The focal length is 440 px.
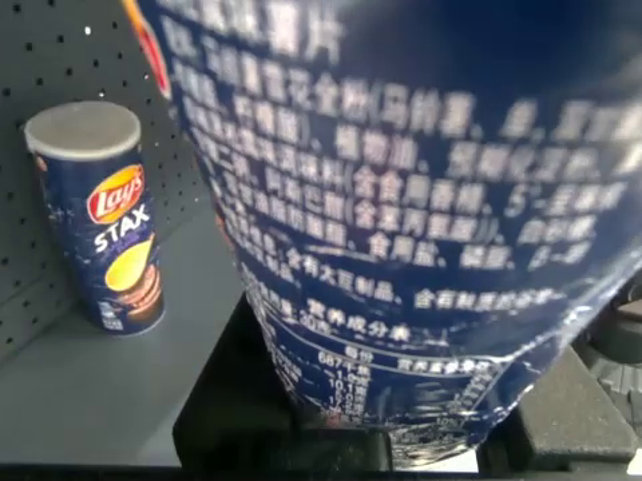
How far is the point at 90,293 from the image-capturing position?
359mm

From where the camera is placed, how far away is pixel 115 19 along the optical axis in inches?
13.59

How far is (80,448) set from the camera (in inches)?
12.32

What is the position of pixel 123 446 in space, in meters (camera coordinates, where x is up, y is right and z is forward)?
(-0.147, -0.140, 0.318)

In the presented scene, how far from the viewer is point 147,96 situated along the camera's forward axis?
0.400 metres

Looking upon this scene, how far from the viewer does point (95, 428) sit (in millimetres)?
325

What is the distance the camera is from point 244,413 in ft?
0.238

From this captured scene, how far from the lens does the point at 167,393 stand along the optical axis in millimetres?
356

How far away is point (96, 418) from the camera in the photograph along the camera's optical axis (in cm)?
33.1

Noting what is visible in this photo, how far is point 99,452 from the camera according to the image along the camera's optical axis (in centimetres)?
31.3
